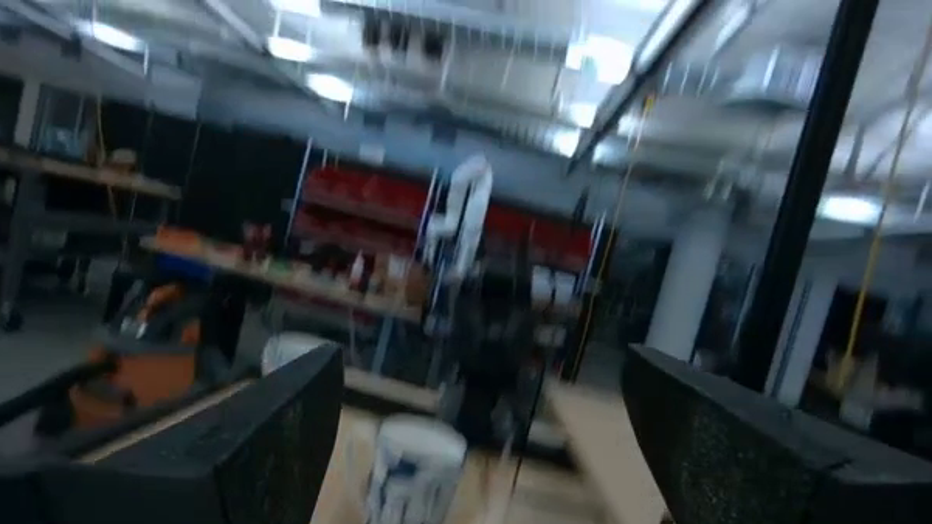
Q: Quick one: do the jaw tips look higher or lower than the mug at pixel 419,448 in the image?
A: higher
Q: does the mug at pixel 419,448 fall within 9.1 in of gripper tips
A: no
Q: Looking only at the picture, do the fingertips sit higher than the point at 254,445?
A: yes
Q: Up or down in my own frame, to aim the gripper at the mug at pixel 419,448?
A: down
